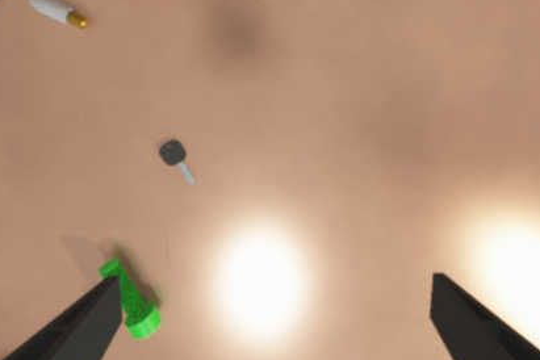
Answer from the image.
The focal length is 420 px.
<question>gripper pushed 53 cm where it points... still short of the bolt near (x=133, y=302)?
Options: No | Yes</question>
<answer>No</answer>
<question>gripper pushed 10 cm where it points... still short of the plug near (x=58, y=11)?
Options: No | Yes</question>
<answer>Yes</answer>
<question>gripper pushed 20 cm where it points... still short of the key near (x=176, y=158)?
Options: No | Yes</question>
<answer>Yes</answer>
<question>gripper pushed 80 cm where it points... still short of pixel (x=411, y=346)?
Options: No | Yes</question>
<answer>No</answer>
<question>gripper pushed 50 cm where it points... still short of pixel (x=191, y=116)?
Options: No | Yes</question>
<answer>No</answer>
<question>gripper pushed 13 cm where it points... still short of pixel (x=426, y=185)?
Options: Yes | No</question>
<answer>Yes</answer>
